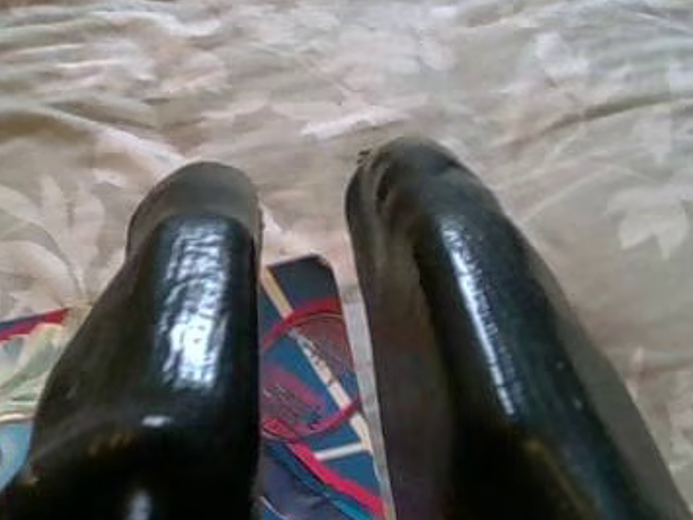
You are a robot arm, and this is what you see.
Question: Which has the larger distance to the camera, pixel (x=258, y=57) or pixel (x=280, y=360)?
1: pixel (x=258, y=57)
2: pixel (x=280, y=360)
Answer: 1: pixel (x=258, y=57)

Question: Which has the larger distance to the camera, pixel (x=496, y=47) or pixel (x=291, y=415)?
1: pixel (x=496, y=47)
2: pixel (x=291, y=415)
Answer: 1: pixel (x=496, y=47)

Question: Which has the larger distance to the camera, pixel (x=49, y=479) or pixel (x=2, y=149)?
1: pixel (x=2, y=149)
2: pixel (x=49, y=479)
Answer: 1: pixel (x=2, y=149)

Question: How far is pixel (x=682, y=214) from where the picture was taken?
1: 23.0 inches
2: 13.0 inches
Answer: 2: 13.0 inches

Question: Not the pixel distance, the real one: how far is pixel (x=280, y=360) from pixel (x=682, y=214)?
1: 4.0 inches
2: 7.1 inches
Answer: 2: 7.1 inches

